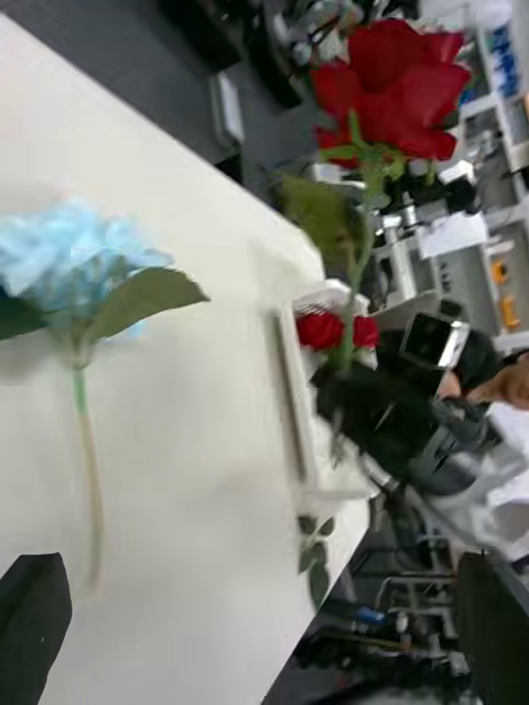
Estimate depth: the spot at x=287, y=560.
2.1 ft
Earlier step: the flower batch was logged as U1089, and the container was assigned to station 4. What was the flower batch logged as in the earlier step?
The flower batch was logged as U1089.
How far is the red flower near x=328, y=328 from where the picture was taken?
2.7 ft
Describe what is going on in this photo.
A dark robotic gripper is holding a red rose by its stem over the far side of a pale table. A light blue flower with green leaves lies on the table, and a white container with more red blooms sits near the edge. Behind the table is a cluttered room with shelves and equipment, and part of a person can be seen at the right.
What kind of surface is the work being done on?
It is being done on a plain, off-white tabletop.
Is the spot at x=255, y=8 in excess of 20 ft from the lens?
no
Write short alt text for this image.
A robot gripper holds up a red rose beside a table where a light blue flower is lying.
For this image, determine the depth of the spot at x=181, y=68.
7.4 ft
